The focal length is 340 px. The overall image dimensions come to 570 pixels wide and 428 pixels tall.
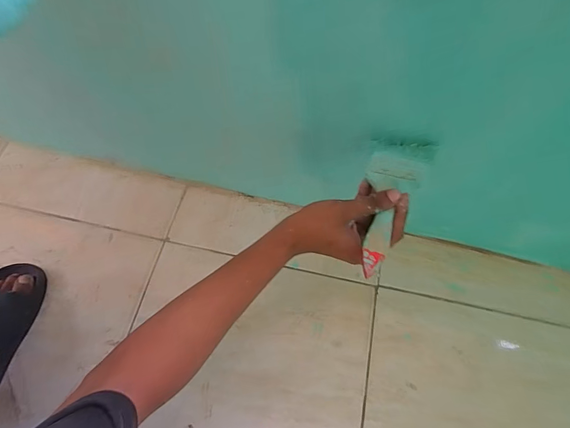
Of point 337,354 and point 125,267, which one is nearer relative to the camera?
point 337,354

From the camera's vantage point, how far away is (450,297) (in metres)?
0.60

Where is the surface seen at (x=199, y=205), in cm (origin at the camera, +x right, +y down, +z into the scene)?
(-16.7, -1.6, 67.1)

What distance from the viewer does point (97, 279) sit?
612mm

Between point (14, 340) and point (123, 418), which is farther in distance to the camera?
point (14, 340)

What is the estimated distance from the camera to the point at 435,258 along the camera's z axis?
63.0 cm

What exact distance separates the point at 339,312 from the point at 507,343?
0.917 feet

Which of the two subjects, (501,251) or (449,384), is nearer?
(449,384)

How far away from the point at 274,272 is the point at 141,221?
386 mm

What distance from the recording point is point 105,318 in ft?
1.91

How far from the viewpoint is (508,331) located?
0.58m

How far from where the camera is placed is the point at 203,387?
1.774 feet

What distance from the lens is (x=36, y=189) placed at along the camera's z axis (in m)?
0.68

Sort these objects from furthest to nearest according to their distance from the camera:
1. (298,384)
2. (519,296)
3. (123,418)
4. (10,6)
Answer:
1. (519,296)
2. (298,384)
3. (123,418)
4. (10,6)

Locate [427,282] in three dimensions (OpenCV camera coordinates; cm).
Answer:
(25.3, 12.1, 61.4)

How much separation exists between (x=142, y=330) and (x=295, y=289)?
0.977 feet

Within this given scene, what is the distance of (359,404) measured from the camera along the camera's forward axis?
529 millimetres

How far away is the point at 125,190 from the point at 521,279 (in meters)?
0.76

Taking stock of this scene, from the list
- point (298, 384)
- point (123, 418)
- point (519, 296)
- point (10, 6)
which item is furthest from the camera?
point (519, 296)

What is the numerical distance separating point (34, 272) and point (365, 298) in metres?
0.58

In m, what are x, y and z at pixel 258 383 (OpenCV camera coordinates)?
(-0.042, 0.269, 0.544)

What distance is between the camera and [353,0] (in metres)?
0.39

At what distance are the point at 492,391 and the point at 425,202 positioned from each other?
12.57 inches
